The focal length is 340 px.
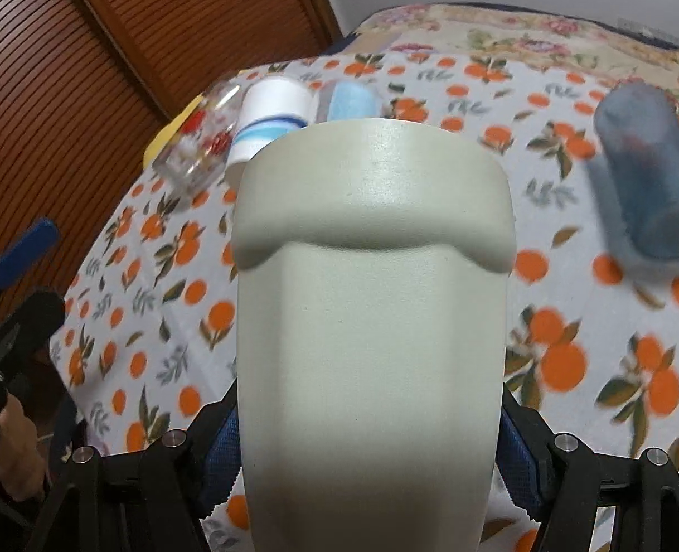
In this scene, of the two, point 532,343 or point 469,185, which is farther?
point 532,343

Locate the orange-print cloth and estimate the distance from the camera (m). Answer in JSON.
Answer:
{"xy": [630, 357], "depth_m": 0.124}

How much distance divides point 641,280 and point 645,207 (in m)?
0.047

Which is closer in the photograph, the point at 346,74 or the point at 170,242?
the point at 170,242

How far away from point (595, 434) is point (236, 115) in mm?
351

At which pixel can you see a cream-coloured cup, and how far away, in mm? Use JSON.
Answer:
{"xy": [368, 334], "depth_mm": 66}

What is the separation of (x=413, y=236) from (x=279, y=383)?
41 millimetres

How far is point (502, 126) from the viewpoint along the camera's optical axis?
226mm

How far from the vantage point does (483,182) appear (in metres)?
0.073

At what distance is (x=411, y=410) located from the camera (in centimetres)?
6.2

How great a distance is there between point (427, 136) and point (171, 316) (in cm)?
23.0

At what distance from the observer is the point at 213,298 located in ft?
0.758

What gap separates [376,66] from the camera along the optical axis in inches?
12.79

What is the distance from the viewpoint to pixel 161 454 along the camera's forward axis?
2.69 inches

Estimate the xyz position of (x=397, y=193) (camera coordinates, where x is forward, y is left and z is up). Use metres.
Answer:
(0.067, -0.012, 0.017)

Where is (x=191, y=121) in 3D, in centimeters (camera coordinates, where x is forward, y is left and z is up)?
(27.0, 13.7, 14.0)

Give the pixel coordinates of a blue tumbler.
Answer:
(658, 173)

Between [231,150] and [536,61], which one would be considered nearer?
[231,150]

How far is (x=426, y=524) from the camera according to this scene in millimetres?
59

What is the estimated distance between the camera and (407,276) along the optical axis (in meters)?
0.067
